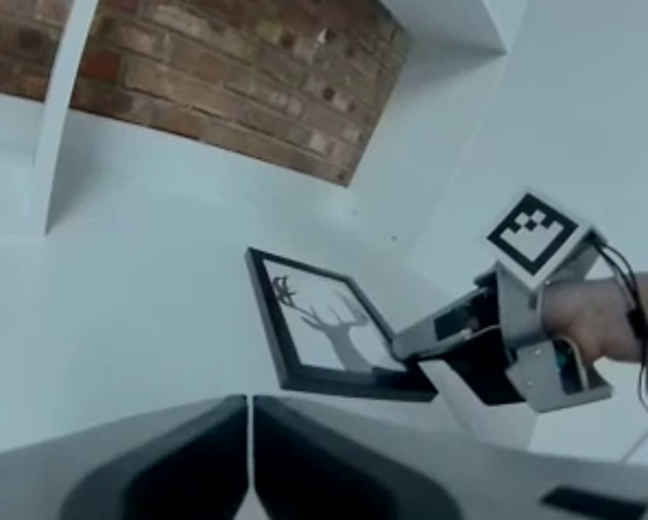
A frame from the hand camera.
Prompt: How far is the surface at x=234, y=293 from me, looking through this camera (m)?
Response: Its depth is about 0.305 m.

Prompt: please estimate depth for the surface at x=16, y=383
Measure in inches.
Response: Looks like 4.6 in.

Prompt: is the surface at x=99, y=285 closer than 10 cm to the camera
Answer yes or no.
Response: no

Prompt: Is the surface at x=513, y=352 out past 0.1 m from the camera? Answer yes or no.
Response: yes

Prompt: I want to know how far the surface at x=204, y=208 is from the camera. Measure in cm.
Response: Its depth is about 47.0 cm.

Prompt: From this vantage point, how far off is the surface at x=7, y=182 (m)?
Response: Depth: 0.235 m.

